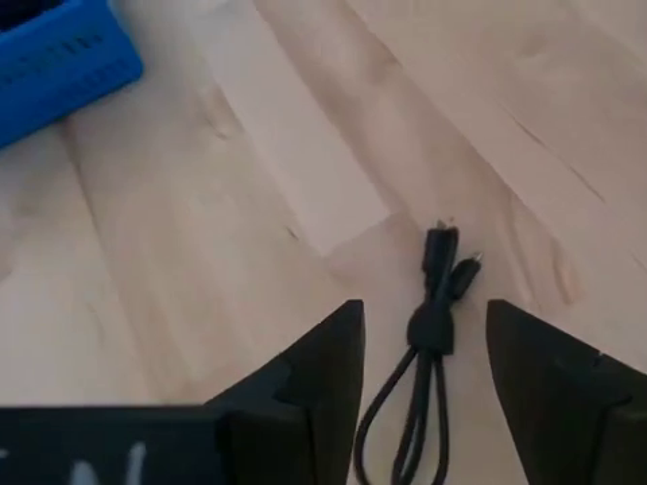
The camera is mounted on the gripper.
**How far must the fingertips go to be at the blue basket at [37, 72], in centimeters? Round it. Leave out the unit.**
25

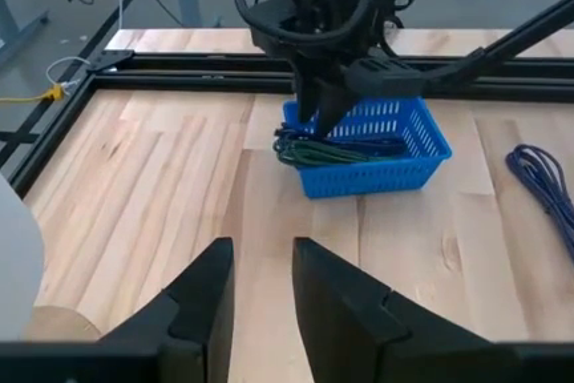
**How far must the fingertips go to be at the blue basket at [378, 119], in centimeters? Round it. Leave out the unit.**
43

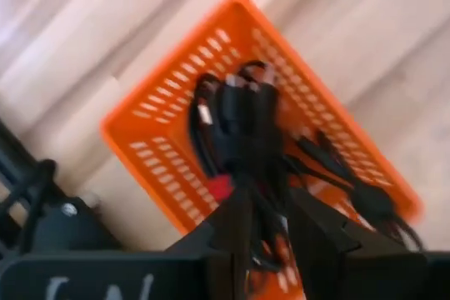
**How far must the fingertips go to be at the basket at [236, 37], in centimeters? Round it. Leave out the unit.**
11

